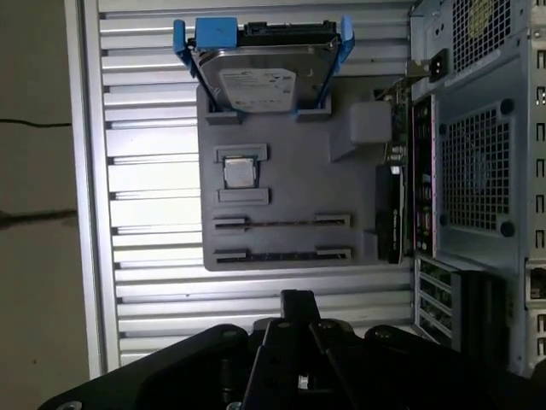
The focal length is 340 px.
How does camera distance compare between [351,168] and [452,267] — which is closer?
[452,267]

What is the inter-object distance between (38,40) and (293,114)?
115.4 cm

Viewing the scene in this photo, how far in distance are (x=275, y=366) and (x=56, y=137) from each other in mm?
1257

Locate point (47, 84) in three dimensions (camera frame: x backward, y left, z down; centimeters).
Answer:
(-108.3, 73.6, -40.2)

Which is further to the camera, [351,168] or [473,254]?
[351,168]

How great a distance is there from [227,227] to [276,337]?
254 mm

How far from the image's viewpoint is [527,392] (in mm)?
76

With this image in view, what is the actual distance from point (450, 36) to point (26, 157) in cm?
125.6

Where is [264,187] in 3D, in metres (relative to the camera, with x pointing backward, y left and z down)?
(-0.368, 0.010, -0.023)

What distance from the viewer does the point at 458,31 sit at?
0.299 metres

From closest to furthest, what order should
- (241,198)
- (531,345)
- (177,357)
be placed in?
(177,357) → (531,345) → (241,198)

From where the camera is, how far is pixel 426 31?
353 millimetres

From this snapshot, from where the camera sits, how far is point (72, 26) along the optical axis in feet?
1.185

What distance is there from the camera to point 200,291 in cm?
37.9

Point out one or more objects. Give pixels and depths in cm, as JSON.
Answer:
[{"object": "processor chip", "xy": [239, 172], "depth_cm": 35.9}, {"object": "computer case", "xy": [478, 171], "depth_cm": 25.6}, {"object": "hard drive", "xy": [260, 77], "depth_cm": 26.2}, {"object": "grey fixture plate", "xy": [290, 184], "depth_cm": 36.8}, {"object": "ram", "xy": [389, 213], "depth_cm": 30.4}]

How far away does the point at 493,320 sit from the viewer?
230 millimetres

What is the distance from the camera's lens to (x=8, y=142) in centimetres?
109.9

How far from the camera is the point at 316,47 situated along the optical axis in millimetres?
222
